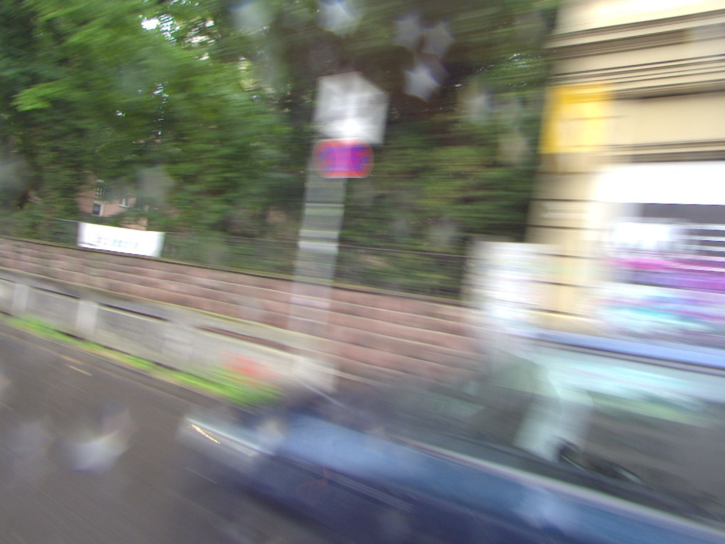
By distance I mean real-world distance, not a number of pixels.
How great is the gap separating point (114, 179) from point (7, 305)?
4291 millimetres

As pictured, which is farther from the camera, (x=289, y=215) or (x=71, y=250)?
(x=71, y=250)

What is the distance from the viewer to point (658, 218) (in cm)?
503

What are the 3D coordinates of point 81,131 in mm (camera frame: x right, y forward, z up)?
(-7446, 11967, 3571)

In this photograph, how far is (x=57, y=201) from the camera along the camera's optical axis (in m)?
12.0

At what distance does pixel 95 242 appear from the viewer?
35.9ft

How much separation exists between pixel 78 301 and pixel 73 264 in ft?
15.1

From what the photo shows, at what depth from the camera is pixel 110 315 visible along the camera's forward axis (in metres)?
6.38

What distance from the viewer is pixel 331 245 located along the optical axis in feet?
24.2

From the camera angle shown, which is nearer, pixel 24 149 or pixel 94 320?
pixel 94 320

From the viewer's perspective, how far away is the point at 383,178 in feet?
23.6

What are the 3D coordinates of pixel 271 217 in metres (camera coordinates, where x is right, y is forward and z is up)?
(-1.85, 9.14, 1.07)

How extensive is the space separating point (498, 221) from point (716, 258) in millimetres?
2465

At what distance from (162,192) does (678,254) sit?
1090 centimetres

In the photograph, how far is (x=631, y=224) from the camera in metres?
5.11

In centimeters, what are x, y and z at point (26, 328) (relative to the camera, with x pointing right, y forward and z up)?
(-537, 713, -87)

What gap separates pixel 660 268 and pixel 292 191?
6296 millimetres

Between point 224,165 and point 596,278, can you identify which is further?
point 224,165

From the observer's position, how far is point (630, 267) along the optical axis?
16.8 feet

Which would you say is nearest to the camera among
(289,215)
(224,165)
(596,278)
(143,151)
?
(596,278)

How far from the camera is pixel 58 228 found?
12.0 m

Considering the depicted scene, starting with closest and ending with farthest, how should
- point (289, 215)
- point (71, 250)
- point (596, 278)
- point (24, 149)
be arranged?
point (596, 278)
point (289, 215)
point (71, 250)
point (24, 149)

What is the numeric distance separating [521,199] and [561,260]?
1202 mm
